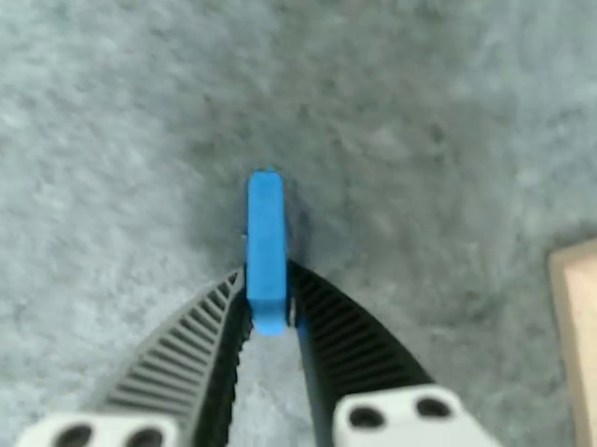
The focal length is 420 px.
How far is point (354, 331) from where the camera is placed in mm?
98

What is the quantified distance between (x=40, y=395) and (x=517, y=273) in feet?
0.537

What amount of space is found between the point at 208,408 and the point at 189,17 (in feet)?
0.299

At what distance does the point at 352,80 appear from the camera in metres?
0.115

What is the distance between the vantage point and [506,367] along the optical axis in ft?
0.486

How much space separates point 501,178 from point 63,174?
127 mm

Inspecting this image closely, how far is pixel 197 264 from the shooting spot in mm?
132

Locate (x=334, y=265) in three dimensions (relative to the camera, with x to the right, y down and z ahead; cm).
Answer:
(1.5, 1.5, 13.4)

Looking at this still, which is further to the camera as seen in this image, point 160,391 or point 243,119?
point 243,119

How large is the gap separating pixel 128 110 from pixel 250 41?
0.125ft

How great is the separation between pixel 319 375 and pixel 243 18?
8.7 centimetres

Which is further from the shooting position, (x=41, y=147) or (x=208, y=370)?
(x=41, y=147)

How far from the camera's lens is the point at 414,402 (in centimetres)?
7.4

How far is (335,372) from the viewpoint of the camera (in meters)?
0.087

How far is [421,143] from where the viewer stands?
0.121 metres

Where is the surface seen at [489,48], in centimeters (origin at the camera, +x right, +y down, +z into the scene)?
(5.3, -4.5, 11.3)

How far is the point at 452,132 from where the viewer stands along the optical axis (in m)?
0.121

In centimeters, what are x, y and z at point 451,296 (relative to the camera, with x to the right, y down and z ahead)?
(5.3, 2.5, 13.8)

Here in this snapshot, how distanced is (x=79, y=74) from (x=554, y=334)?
167 millimetres

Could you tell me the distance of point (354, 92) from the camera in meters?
0.116
